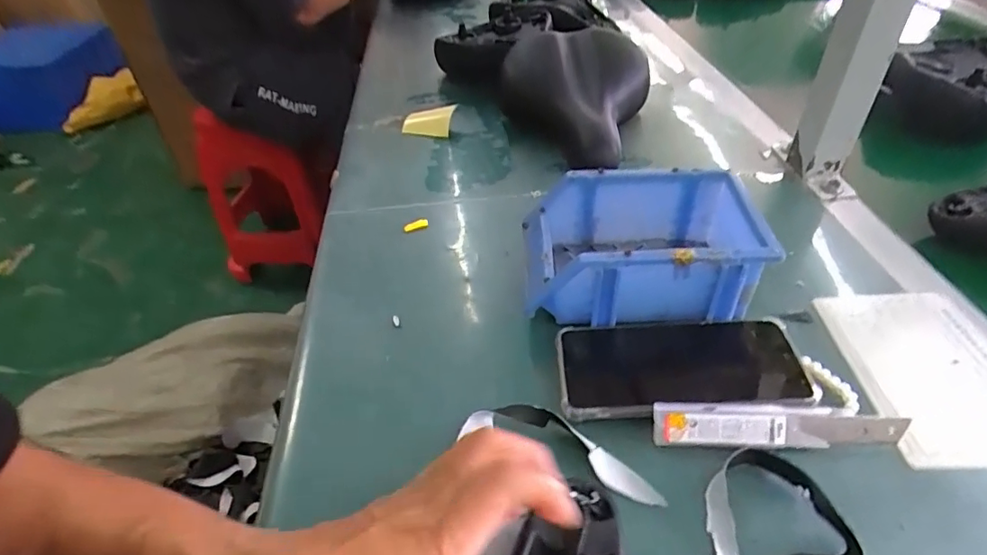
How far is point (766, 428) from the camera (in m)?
0.332
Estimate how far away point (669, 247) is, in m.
0.403
